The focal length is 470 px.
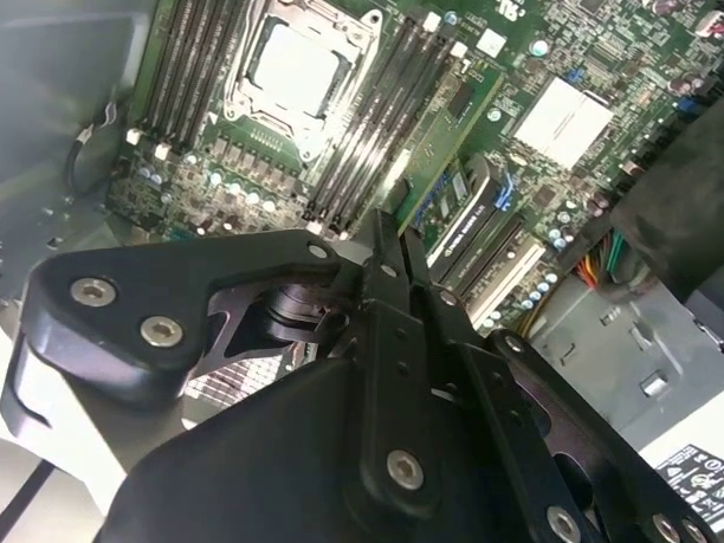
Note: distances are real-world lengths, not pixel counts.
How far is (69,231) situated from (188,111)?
10.6 cm

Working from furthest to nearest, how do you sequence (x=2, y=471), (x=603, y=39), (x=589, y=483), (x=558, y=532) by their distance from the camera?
(x=2, y=471) → (x=603, y=39) → (x=589, y=483) → (x=558, y=532)

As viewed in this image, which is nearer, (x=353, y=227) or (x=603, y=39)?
(x=603, y=39)

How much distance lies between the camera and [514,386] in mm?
97

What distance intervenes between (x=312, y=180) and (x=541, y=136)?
151 millimetres

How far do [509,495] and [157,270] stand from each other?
0.230 feet

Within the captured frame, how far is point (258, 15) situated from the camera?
0.889 ft

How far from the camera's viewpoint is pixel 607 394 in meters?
0.266

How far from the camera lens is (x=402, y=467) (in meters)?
0.067

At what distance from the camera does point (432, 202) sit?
306mm

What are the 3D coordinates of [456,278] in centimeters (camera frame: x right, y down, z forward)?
(7.1, 0.5, 35.6)

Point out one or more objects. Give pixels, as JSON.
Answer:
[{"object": "stick", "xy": [447, 143]}]

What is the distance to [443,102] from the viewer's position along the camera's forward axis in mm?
292

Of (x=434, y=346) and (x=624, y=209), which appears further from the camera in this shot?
(x=624, y=209)

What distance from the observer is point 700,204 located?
232 millimetres

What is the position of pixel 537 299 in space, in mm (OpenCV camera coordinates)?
(133, 21, 356)

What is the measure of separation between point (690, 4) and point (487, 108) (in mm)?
117

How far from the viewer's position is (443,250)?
0.877 ft
